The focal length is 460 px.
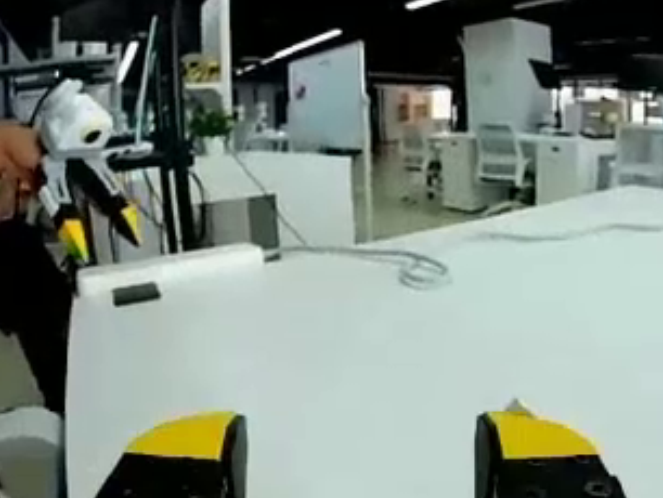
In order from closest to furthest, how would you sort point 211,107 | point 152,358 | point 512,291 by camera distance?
point 152,358 → point 512,291 → point 211,107

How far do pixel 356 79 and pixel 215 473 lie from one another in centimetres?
244.2

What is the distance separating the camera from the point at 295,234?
2086 millimetres

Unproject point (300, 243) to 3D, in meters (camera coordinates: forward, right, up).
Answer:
(2.100, -0.145, 0.024)

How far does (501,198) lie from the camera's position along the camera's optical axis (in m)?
4.056

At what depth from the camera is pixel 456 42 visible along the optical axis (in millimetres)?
5024

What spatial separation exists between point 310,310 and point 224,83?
3182 millimetres

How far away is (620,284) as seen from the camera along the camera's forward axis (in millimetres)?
383

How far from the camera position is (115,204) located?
0.500m

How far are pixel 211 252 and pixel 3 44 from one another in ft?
17.916

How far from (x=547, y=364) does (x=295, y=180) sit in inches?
72.06

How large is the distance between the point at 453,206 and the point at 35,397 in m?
3.905

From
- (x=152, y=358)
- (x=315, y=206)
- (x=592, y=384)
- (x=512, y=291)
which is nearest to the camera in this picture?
(x=592, y=384)

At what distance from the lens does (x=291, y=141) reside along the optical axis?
3.095 metres

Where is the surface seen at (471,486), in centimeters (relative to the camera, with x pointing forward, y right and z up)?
(18.0, 6.1, -10.9)

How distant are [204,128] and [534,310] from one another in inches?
118.21

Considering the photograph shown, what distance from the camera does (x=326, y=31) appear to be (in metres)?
4.803

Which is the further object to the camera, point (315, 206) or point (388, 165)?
point (388, 165)

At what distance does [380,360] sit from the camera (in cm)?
30.4

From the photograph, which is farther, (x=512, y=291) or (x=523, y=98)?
(x=523, y=98)

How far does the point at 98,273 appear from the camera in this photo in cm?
46.4

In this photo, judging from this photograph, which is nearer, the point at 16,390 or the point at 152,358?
the point at 152,358

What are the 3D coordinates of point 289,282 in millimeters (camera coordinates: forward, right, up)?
(465, -43, -34)
